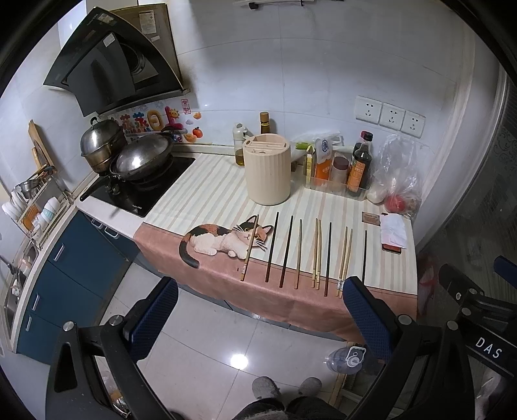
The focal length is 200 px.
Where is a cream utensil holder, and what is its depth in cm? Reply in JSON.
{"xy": [266, 152], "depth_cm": 55.0}
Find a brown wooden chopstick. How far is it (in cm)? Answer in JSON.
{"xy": [277, 212], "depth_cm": 66.7}
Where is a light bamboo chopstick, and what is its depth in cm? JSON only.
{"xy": [243, 273], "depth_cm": 53.0}
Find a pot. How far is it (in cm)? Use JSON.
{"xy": [142, 156], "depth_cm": 72.8}
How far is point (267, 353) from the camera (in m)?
1.006
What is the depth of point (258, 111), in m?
0.711
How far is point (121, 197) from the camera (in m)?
0.803
